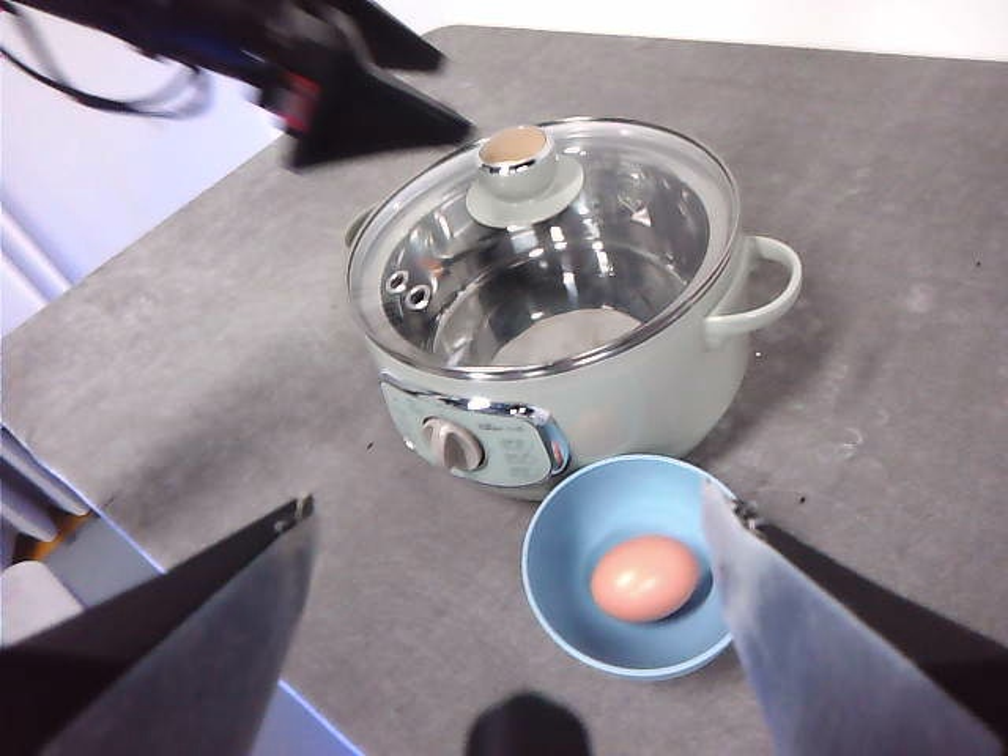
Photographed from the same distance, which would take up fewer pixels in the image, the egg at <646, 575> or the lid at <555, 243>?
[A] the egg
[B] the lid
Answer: A
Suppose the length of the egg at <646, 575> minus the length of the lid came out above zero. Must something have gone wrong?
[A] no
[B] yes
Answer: B
